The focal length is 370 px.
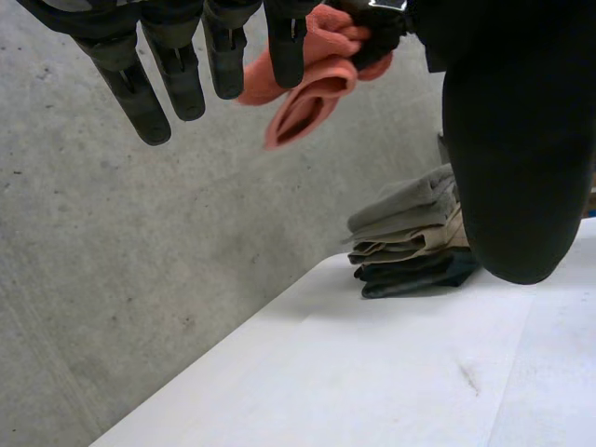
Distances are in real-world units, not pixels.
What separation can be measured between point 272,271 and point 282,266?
34 millimetres

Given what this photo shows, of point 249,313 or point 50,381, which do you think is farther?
point 249,313

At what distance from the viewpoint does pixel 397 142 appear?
139.2cm

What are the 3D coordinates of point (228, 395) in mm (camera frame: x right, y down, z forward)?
(-103, 248, 534)

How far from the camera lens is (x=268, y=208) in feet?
2.942

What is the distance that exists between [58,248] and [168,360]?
0.273m

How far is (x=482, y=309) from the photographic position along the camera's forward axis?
19.03 inches

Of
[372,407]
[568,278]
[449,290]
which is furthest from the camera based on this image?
[449,290]

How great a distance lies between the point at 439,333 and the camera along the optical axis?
47.1 centimetres

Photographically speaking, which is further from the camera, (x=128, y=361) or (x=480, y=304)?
(x=128, y=361)

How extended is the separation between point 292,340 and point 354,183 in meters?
0.660

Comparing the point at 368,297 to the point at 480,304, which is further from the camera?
the point at 368,297

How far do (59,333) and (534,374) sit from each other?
2.085 ft

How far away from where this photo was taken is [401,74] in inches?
59.45

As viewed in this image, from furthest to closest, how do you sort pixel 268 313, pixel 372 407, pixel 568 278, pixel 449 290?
pixel 268 313
pixel 449 290
pixel 568 278
pixel 372 407

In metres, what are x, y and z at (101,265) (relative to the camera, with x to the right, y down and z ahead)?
(-0.335, 0.067, 0.617)

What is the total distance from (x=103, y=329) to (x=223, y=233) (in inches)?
11.66

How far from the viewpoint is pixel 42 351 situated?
54.3 cm

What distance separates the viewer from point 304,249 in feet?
3.162

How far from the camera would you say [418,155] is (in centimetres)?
150.2

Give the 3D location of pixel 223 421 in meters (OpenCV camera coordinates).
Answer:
(-0.100, 0.256, 0.477)

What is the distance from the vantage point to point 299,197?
978 mm

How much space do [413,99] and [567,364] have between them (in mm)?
1405
